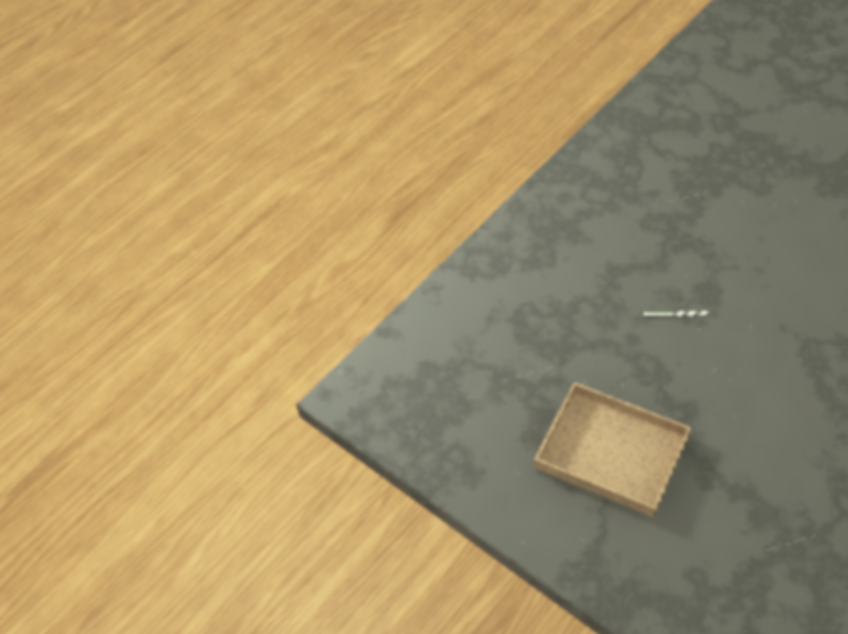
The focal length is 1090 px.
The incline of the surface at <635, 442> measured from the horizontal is 0°.
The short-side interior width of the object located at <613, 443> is 9.5 cm.
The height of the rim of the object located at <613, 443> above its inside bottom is 1.6 cm.
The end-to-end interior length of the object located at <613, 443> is 12.3 cm.
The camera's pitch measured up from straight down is 36°.
